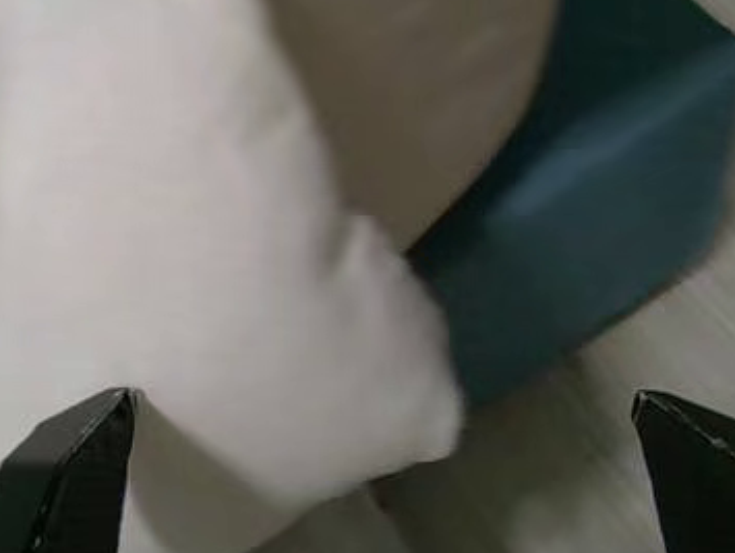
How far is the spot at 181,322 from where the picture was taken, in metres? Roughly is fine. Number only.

0.11

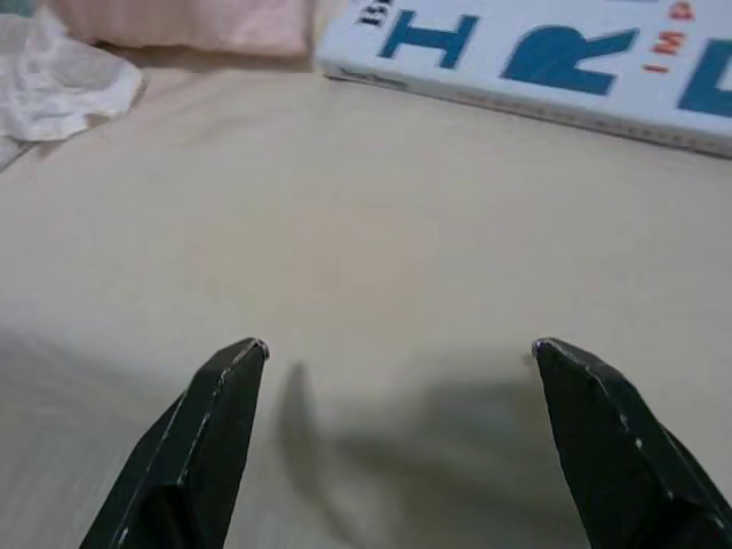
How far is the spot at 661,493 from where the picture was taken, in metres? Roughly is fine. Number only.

0.07

